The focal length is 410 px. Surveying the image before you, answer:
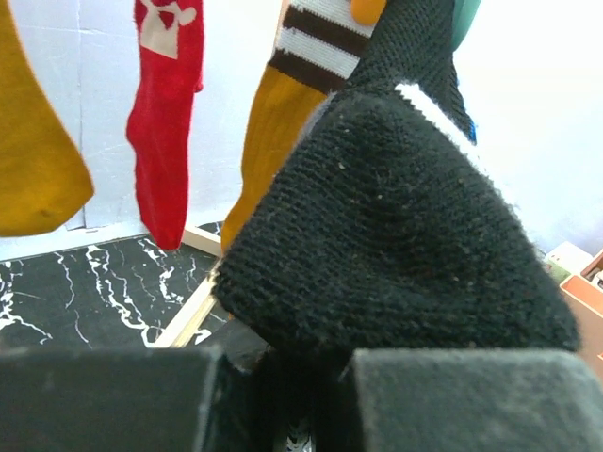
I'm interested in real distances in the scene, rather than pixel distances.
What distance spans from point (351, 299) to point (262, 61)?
508 mm

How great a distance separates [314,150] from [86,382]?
4.6 cm

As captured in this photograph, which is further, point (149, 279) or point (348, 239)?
point (149, 279)

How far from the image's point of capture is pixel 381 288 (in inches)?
2.26

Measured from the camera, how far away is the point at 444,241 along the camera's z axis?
0.06 metres

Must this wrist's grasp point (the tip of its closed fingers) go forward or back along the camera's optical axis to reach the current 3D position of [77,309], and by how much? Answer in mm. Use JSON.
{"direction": "forward", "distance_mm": 263}

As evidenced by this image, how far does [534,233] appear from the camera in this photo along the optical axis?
2.769 ft

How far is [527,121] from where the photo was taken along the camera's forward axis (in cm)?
82.3

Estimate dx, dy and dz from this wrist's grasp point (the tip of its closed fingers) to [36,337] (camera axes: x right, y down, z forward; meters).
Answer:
(-0.246, 0.085, 0.226)

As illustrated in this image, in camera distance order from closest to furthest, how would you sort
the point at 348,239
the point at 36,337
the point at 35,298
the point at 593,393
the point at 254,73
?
1. the point at 593,393
2. the point at 348,239
3. the point at 36,337
4. the point at 35,298
5. the point at 254,73

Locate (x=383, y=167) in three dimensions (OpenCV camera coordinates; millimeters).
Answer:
(13, -9, 64)

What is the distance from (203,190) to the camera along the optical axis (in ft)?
1.88

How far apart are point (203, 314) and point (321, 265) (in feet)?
1.31

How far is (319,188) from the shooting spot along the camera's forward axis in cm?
6.2

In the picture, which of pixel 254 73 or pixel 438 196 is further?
pixel 254 73

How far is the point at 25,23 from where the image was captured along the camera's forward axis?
363mm

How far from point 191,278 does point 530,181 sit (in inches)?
28.13

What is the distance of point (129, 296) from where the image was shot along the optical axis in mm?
443

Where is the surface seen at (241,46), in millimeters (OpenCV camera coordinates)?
(-71, -214, 487)

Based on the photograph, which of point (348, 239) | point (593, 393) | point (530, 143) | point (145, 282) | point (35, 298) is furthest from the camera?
point (530, 143)

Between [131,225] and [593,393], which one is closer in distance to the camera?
[593,393]

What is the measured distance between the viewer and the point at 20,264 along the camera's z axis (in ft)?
1.44

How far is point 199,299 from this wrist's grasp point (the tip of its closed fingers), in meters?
0.28

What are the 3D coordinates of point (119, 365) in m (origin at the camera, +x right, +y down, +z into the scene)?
(-0.015, 0.011, 0.033)

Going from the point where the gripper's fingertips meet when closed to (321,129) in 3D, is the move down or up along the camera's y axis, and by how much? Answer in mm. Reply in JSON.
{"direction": "up", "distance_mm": 35}

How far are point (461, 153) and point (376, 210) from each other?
2.2 cm
